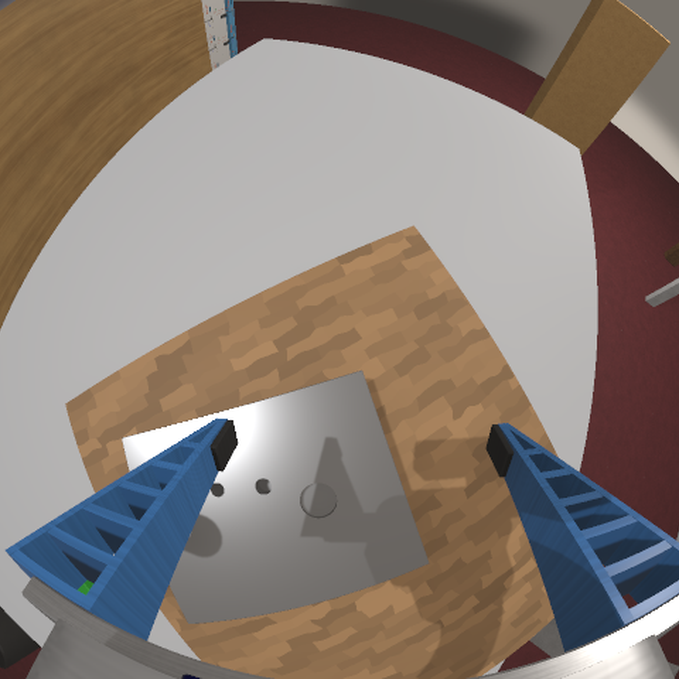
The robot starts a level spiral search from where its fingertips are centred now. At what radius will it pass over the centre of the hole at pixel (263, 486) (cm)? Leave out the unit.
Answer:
5.7
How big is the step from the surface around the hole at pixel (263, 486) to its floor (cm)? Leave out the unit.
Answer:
1.5
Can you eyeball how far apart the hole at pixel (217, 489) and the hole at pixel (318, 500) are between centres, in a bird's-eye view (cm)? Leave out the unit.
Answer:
6.4
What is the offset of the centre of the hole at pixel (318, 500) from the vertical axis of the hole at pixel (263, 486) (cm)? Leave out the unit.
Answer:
3.5
